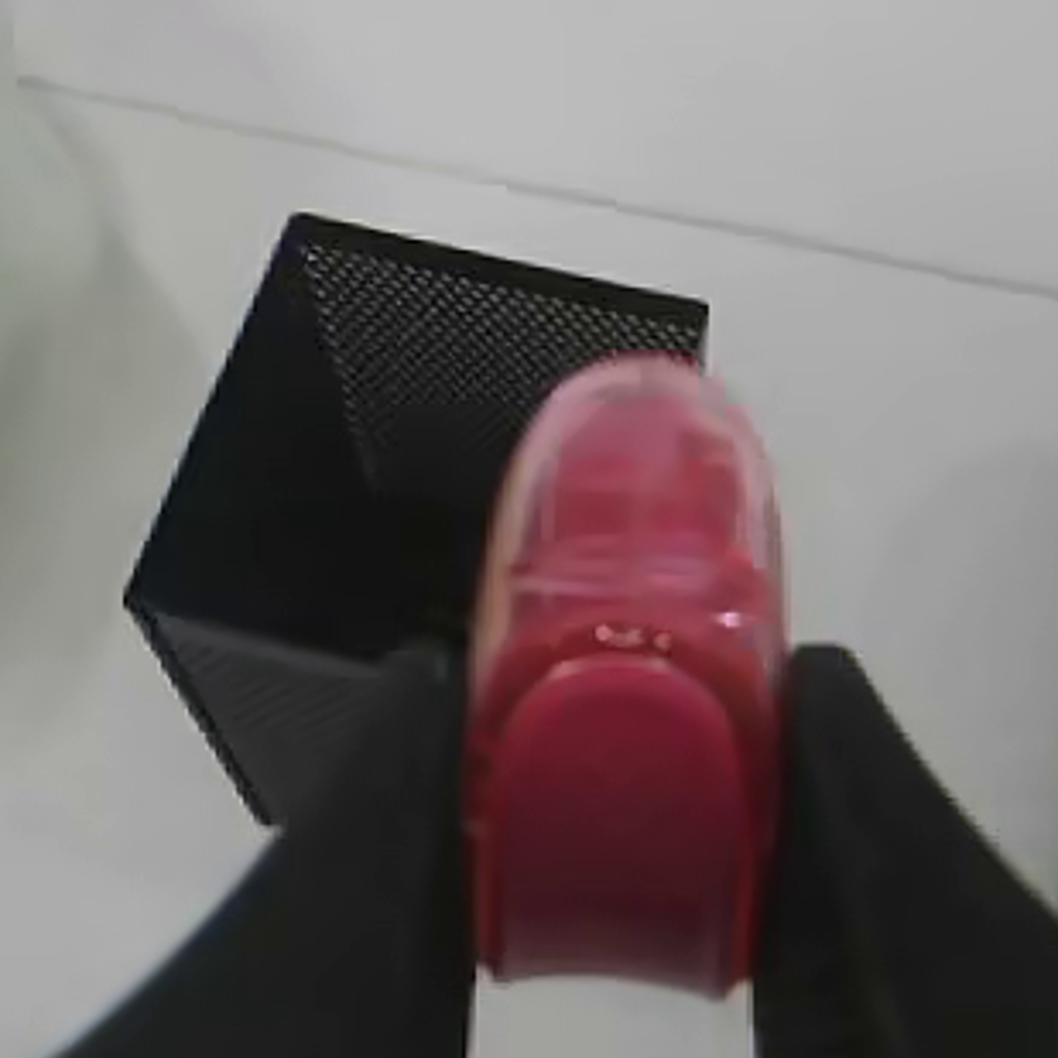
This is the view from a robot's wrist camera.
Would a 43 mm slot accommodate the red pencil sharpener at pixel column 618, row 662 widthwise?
Yes.
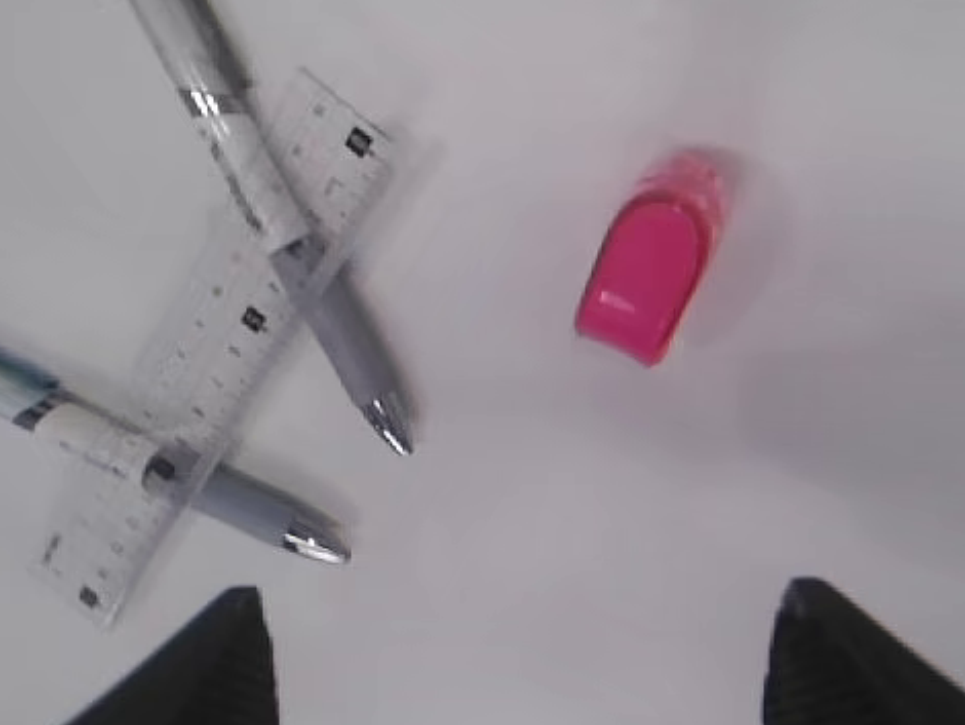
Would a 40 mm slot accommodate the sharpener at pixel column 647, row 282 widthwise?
Yes.
